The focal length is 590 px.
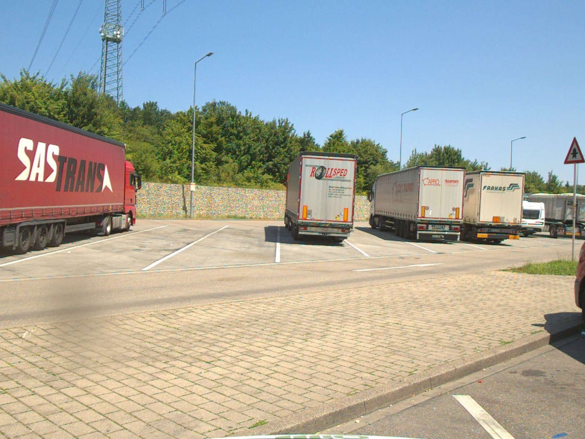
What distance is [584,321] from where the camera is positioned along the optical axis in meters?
8.37

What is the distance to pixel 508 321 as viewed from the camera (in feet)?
27.2

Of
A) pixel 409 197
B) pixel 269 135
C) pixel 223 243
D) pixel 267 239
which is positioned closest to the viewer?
pixel 223 243

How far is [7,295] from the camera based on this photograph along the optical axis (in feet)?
34.0

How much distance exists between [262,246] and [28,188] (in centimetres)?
1015

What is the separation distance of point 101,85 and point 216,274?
37141 millimetres

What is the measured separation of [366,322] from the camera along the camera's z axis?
25.7ft

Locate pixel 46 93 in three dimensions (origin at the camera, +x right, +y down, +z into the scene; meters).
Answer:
(-17.73, -8.68, 42.43)

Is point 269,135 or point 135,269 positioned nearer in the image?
point 135,269

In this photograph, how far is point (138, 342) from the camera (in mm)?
6315

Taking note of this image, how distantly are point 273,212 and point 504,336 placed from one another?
158 ft

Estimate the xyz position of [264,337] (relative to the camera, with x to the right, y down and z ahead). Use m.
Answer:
(-0.32, 1.28, 6.77)

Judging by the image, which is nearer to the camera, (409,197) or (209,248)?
(209,248)

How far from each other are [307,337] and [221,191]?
148 ft

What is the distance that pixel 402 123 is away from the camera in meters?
69.0

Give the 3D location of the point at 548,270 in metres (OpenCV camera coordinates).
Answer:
(6.48, 1.24, 14.98)

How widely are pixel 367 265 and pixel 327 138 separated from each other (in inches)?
2131

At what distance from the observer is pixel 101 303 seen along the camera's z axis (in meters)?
9.43

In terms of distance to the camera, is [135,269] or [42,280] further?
[135,269]

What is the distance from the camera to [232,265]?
17.4 m

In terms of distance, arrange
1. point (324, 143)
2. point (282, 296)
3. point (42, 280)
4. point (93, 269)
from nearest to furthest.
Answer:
point (282, 296)
point (42, 280)
point (93, 269)
point (324, 143)

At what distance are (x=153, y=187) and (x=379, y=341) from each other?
41.5 m

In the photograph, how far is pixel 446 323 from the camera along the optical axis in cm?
800
